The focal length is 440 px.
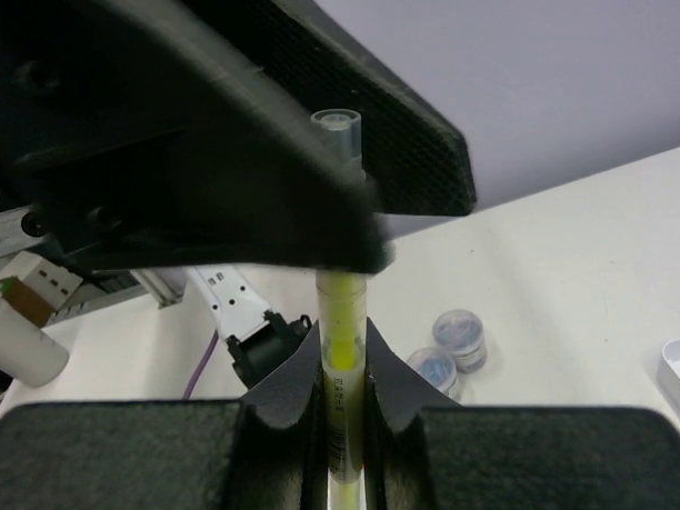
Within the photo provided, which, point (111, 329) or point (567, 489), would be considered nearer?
point (567, 489)

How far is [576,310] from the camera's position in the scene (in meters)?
0.525

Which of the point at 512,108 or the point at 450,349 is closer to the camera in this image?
the point at 450,349

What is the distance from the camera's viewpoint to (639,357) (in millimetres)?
460

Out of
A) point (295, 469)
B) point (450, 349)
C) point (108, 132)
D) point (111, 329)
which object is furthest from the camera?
point (111, 329)

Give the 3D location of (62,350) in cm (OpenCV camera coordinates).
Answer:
(-49.4, 17.0, 77.9)

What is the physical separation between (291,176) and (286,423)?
37 mm

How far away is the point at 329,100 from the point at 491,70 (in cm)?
61.6

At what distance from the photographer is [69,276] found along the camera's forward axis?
2.477m

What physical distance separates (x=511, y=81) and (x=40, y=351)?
860 mm

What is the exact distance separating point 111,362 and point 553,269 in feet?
2.323

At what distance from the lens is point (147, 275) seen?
762mm

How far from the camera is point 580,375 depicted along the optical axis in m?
0.469

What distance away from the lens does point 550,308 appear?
53.9 cm

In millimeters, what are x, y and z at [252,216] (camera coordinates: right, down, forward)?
(-15, -7, 74)

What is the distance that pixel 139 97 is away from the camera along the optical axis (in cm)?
7.5

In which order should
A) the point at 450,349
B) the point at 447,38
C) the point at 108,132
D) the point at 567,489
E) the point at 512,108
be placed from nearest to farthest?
1. the point at 567,489
2. the point at 108,132
3. the point at 450,349
4. the point at 447,38
5. the point at 512,108

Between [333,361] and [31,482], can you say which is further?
[333,361]

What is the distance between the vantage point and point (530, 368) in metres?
0.493

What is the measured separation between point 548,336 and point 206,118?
53.5cm

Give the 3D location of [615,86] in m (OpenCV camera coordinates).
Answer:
(0.406, -0.249, 0.634)

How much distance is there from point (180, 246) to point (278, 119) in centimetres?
4.3

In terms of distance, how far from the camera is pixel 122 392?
676mm
